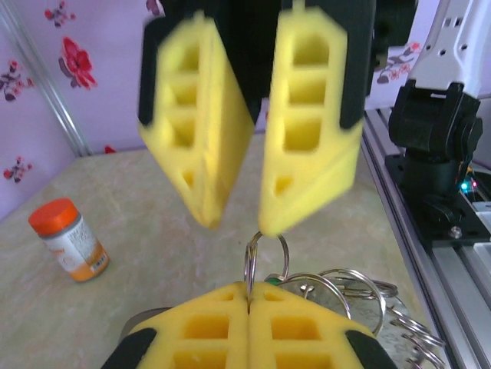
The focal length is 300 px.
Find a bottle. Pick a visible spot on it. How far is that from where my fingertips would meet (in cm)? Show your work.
Where the fingertips would meet: pixel (249, 278), depth ≈ 9.5 cm
Bottle: pixel (57, 222), depth ≈ 35.9 cm
Forward = object depth - fingertip depth = 35.9 - 9.5 = 26.4 cm
Right of the fingertips ≈ -22.7 cm
Down from the fingertips ≈ 1.6 cm
Straight-line distance = √(forward² + right² + down²) = √(26.4² + (-22.7)² + 1.6²) = 34.9 cm
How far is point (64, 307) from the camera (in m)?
0.381
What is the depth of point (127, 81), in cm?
72.4
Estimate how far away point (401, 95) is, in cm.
34.8
